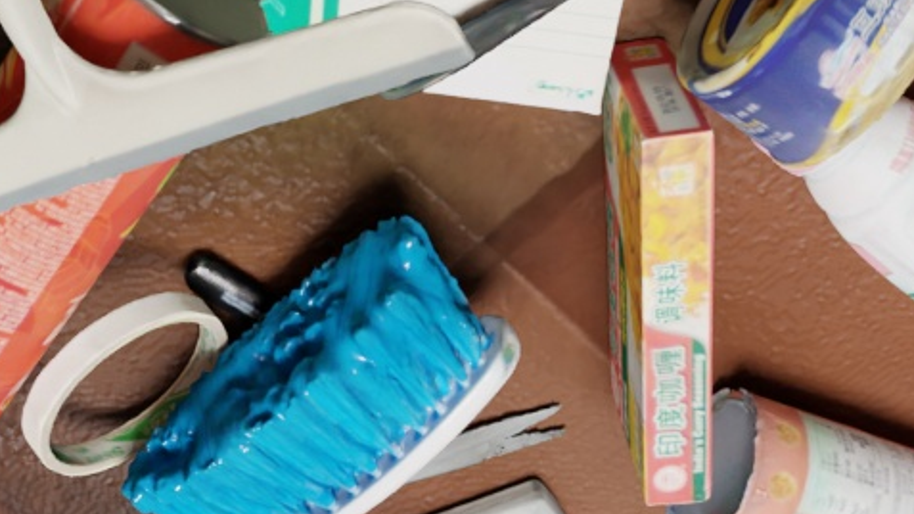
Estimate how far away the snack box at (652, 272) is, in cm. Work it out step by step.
Edge pixels: (660, 37), (657, 506)
True span ≈ 17.2 cm
Span in pixels = √((660 - 657)² + (506 - 37)²) = 469 px
Focal length ≈ 1760 px
Distance = focal length · true span / span in pixels = 1760 · 17.2 / 469 = 64.5 cm
